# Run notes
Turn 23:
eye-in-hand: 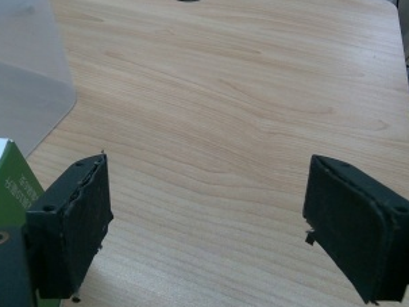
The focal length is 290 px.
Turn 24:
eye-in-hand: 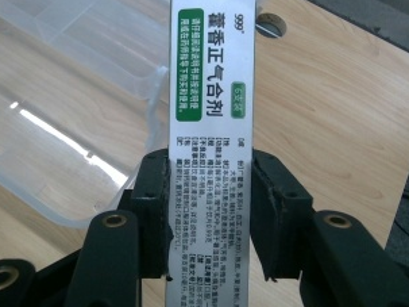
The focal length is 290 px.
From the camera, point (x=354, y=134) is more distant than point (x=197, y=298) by 12 inches.
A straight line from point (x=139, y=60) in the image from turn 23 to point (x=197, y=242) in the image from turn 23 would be 7 inches long.
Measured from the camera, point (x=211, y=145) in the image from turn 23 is 9 inches away.
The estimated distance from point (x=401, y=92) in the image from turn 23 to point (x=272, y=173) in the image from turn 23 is 6 inches.
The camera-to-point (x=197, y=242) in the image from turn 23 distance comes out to 7 inches.
